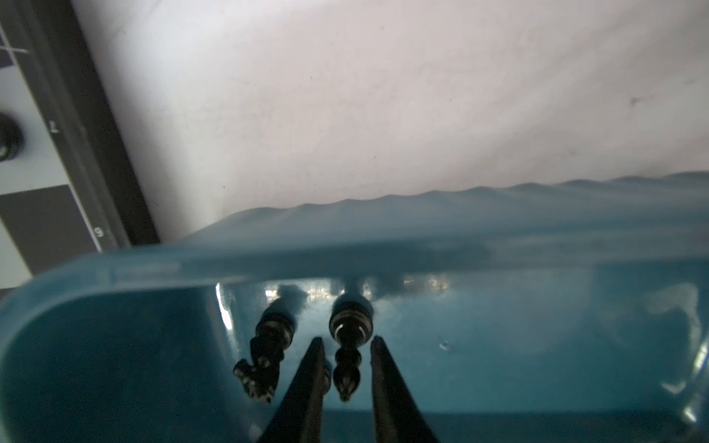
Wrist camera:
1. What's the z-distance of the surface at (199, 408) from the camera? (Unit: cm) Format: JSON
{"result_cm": 11.1}
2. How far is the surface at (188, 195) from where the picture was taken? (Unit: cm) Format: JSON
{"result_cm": 10.7}
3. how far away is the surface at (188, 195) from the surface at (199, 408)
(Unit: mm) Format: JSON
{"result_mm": 89}
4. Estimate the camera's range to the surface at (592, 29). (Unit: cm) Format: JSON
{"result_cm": 7.9}
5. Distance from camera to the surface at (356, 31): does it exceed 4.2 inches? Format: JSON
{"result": false}
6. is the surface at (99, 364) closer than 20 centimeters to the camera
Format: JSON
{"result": true}
